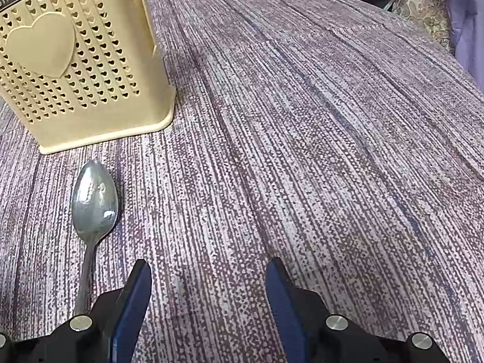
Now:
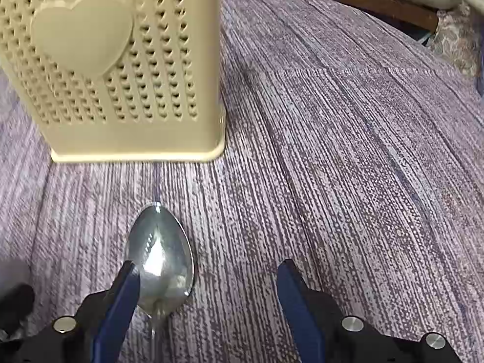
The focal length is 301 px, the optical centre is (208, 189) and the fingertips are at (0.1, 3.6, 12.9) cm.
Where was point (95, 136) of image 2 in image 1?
[68, 125]
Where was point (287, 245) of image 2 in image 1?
[221, 182]
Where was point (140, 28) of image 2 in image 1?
[80, 33]
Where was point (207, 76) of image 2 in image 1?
[138, 59]
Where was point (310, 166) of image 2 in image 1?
[246, 119]
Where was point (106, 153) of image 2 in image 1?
[80, 138]
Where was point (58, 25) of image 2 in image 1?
[25, 41]
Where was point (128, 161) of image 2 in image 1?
[98, 142]
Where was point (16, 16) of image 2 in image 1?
out of view
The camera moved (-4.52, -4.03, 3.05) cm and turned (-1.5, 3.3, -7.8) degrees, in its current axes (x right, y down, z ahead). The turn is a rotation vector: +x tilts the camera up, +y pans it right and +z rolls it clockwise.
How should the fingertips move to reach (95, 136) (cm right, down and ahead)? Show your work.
Match in image 1: (68, 125)
Lens distortion: too large to triangulate
Depth ~ 19.0 cm
Right of the camera ~ -7.6 cm
Down from the camera ~ -3.6 cm
Offset = (right, down, depth) - fingertips = (-7.6, -3.6, 19.0) - (0.1, 3.6, 12.9) = (-7.7, -7.2, 6.1) cm
Between the fingers? no
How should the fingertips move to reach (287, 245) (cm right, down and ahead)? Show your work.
Match in image 1: (221, 182)
Lens distortion: small
Without the rotation = (221, 182) rotated by (1.5, -3.3, 7.8) degrees = (205, 175)
Parallax in x = 205 - 287 = -82 px
Pixels from centre = 205 - 208 = -3 px
Depth = (focal length * move right - pixels from centre * move ahead) / parallax = (301 * (-4.52) - (-3) * 3.05) / (-82) = (-1360.52 - (-9.15)) / (-82) = -1351.37 / (-82) = 16.5 cm
Right of the camera ~ 4.5 cm
Down from the camera ~ 3.2 cm
Offset = (right, down, depth) - fingertips = (4.5, 3.2, 16.5) - (0.1, 3.6, 12.9) = (4.4, -0.4, 3.6) cm
Between the fingers? no
